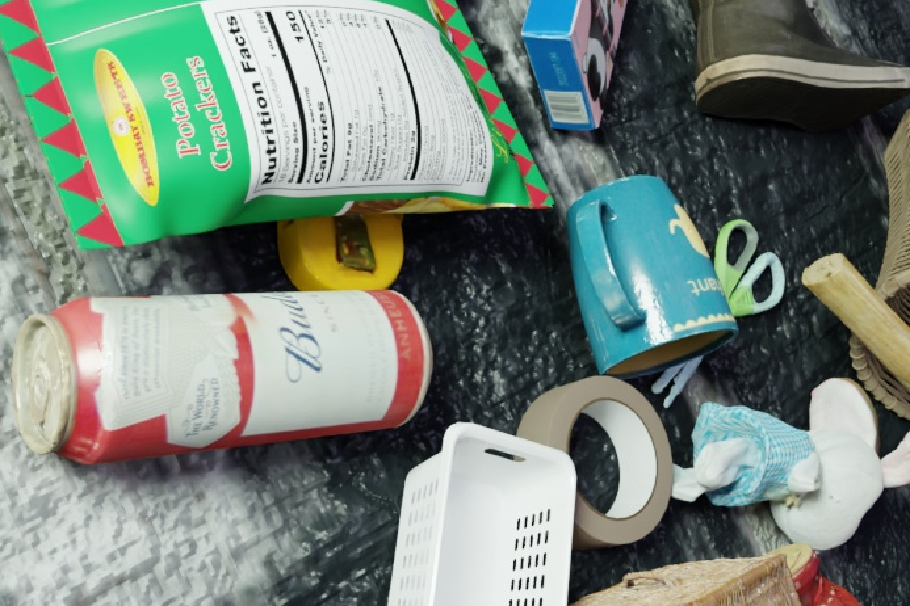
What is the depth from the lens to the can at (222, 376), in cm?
52.4
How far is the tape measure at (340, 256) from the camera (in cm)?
60.0
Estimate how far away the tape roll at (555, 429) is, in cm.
67.6
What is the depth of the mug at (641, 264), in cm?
69.4
